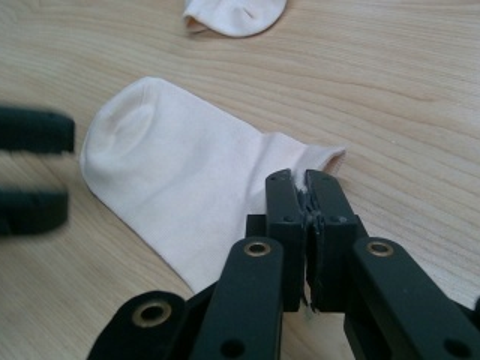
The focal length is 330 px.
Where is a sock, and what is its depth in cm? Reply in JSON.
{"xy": [239, 18], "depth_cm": 23.5}
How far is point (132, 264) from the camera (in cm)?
15.5
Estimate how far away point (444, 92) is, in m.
0.172
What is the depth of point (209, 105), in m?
0.196
